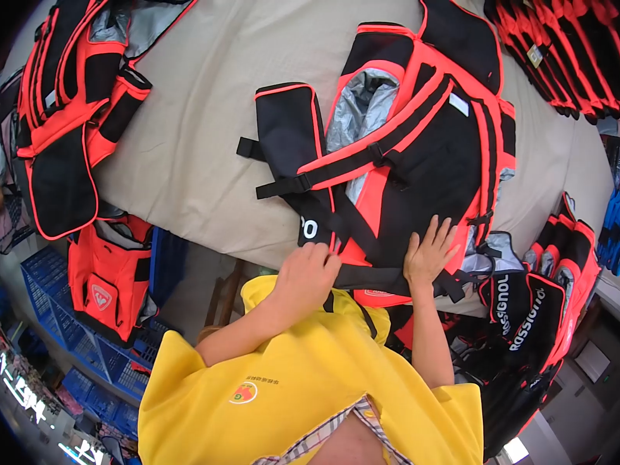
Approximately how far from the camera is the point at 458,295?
1.661ft

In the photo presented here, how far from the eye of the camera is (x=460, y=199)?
474 mm

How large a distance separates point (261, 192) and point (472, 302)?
758 mm

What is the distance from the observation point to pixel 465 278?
50.5cm

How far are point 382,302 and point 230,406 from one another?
49.7 cm

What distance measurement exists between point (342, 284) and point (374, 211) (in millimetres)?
151

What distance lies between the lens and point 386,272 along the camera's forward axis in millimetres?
502

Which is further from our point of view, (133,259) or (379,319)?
(133,259)

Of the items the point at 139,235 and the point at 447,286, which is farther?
the point at 139,235

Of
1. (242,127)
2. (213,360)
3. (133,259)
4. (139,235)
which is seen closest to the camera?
(213,360)

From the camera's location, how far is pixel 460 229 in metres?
0.498

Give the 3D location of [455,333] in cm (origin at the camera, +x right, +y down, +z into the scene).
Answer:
(78.8, 56.0, 103.7)

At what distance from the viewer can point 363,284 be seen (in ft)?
1.585

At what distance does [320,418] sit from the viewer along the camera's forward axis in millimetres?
187

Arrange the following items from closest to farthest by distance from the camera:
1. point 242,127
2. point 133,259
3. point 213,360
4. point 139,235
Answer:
point 213,360, point 242,127, point 133,259, point 139,235

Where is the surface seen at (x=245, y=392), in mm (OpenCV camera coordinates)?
(-75, 179, 216)

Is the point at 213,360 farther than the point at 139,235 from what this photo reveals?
No

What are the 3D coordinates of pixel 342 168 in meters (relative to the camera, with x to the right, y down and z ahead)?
(0.053, -0.106, 0.384)

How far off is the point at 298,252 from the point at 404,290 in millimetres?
319

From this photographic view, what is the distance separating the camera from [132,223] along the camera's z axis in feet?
2.750

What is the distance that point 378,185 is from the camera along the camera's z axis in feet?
1.332

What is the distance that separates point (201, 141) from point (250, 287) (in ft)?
1.139

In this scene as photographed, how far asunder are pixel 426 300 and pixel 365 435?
358 millimetres
